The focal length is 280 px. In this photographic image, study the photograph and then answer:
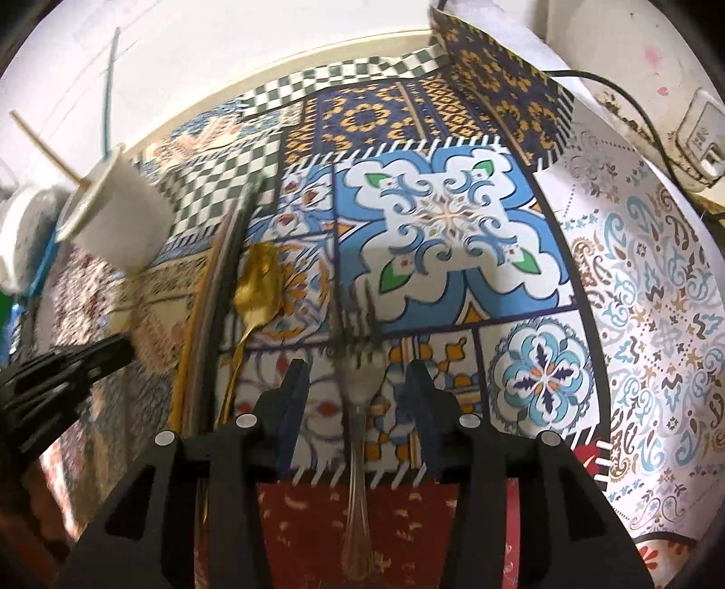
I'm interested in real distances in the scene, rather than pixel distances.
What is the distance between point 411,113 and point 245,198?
151mm

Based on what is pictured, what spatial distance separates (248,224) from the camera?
0.181 metres

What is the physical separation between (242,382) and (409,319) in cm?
9.7

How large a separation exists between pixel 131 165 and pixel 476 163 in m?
0.267

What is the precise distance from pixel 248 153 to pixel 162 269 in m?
0.127

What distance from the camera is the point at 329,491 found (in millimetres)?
113

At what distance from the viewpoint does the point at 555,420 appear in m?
0.100

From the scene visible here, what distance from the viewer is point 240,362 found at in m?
0.147

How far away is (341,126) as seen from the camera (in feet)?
0.669

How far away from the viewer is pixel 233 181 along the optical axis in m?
0.205

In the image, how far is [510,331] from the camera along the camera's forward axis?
122 mm

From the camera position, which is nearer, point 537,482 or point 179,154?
point 537,482

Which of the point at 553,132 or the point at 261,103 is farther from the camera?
the point at 261,103

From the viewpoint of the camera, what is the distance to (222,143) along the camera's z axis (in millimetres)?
240

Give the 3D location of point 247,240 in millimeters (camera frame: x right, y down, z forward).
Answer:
(-72, -40, 176)

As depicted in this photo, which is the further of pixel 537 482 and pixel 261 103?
pixel 261 103

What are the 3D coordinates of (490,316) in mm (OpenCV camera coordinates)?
(67, 8, 127)
